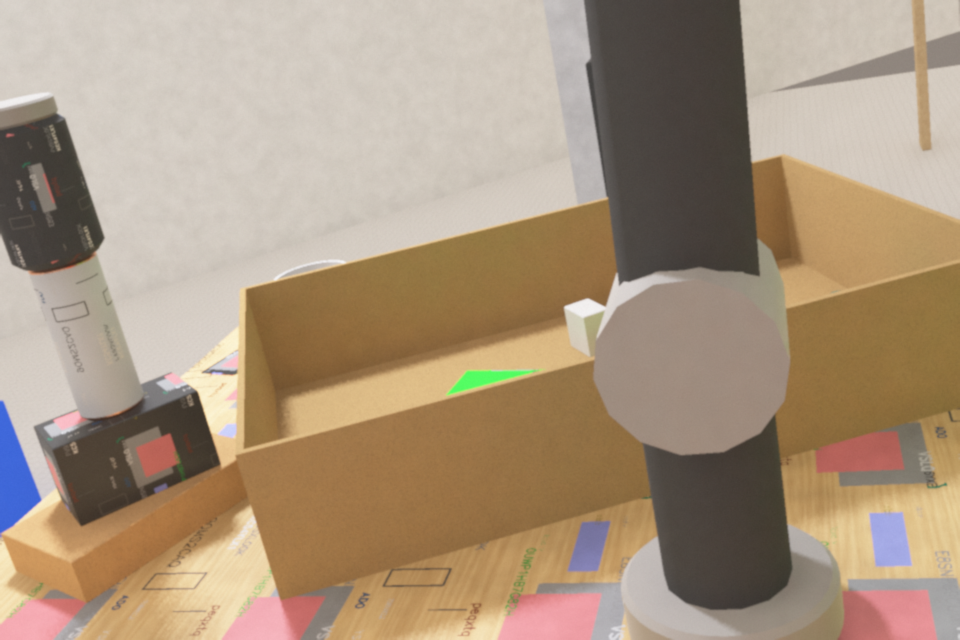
In this image, the depth of the block at pixel (584, 324) is roughly 1061 mm.
Measured point to point, the spot at pixel (664, 361) and the can at pixel (88, 338) are 501 mm apart.
The can at pixel (88, 338) is at a depth of 857 mm.
The distance between the lens and the box at pixel (121, 532) is 854 mm.
The z-distance from the camera to the spot at pixel (403, 482) is 778 mm.
Measured in 3D, the distance from the block at pixel (584, 324) to the box at pixel (121, 532) is 464 mm.
